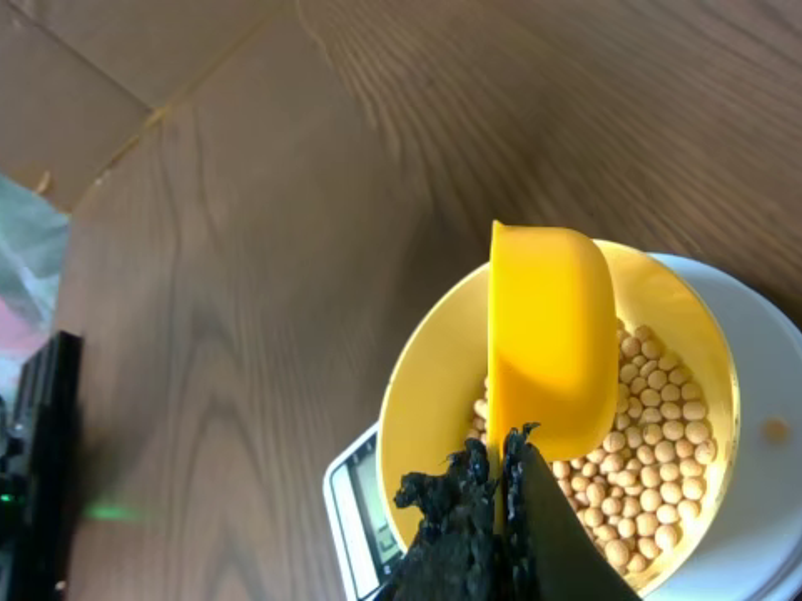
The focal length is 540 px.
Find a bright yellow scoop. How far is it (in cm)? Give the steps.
Pixel: (550, 359)
Edges: (553, 227), (553, 459)
Size in the image = 459 - 227 = 232 px
True size: about 5.9 cm
Distance from the camera = focal length * true size / size in the image = 540 * 5.9 / 232 = 13.7 cm
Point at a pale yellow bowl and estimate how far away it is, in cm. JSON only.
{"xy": [440, 373], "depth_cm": 20.9}
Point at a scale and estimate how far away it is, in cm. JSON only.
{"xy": [756, 560], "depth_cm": 15.9}
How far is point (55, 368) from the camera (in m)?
0.517
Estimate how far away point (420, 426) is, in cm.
20.1
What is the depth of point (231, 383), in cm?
39.6
